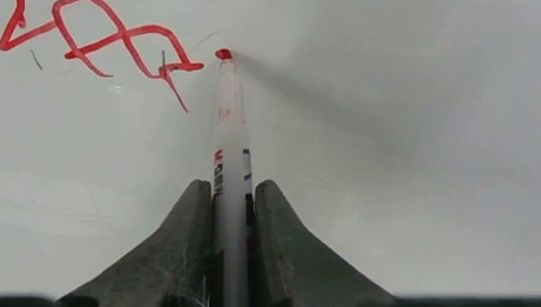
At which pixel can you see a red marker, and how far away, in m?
(231, 121), 0.161 m

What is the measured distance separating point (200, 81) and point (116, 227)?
8.1cm

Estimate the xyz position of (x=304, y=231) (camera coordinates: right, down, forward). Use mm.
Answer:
(6, 14, 108)

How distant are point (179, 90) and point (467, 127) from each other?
9.3 centimetres

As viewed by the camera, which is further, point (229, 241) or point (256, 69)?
point (256, 69)

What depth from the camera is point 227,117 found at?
163 millimetres

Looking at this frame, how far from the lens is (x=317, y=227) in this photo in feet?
0.731

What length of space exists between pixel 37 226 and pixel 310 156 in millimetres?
121

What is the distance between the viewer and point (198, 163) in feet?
0.695

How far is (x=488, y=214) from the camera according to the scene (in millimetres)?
210

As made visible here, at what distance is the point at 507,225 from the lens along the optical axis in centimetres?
21.2

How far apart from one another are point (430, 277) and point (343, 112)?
0.263 feet

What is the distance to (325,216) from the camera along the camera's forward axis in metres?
0.219

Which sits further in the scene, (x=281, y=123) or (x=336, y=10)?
(x=281, y=123)

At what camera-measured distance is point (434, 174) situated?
0.203m

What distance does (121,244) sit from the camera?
24.4 centimetres

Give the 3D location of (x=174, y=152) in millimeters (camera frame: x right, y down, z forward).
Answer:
(-34, -1, 211)

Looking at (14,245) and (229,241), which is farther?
(14,245)
